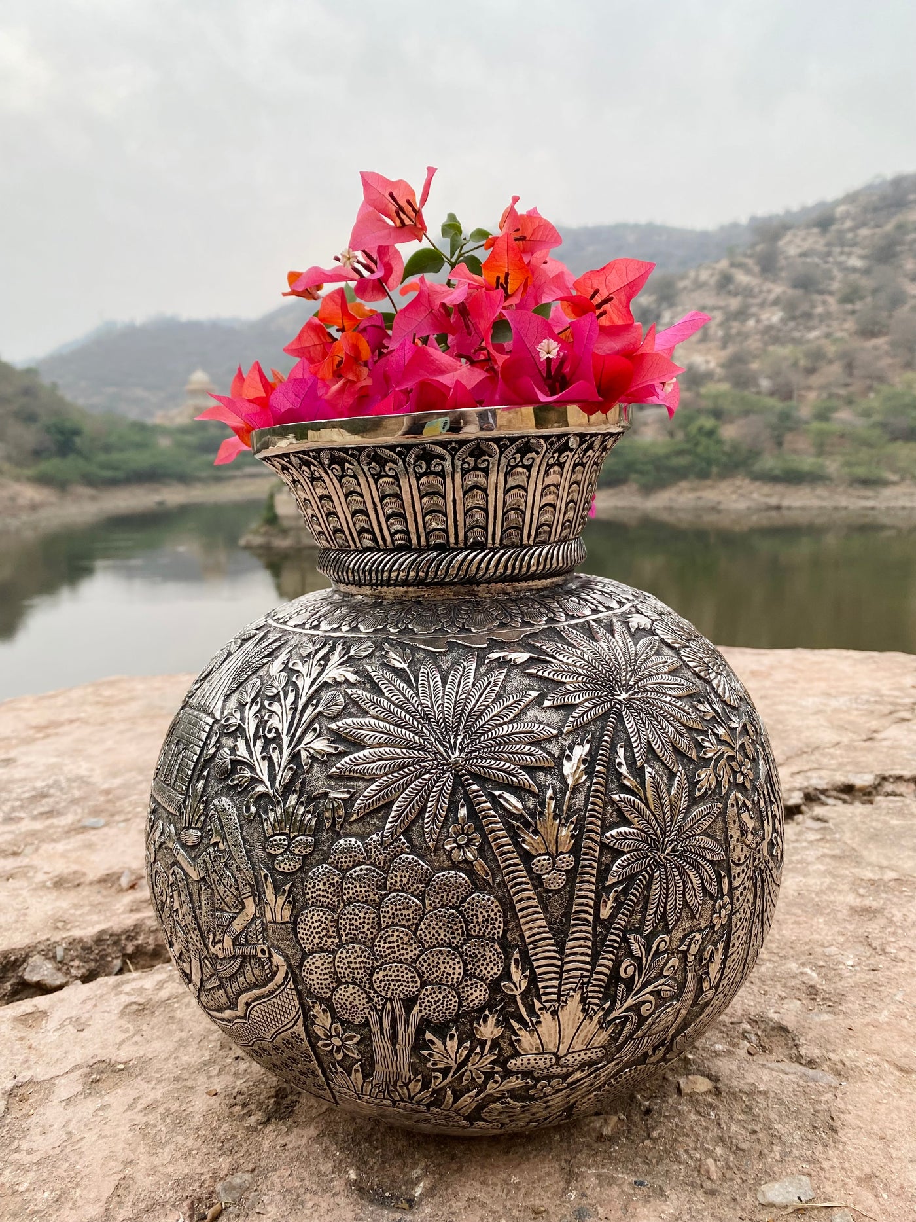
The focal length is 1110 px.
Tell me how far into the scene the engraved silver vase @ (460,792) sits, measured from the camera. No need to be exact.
45 cm
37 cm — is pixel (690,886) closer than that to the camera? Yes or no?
no
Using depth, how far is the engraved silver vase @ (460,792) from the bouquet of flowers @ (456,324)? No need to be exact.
20 cm
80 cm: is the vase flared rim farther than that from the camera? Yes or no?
no
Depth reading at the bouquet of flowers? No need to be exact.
49 cm
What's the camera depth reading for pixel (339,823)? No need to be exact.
45 cm
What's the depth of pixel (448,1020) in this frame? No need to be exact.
45 cm
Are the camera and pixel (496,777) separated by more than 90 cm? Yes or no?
no
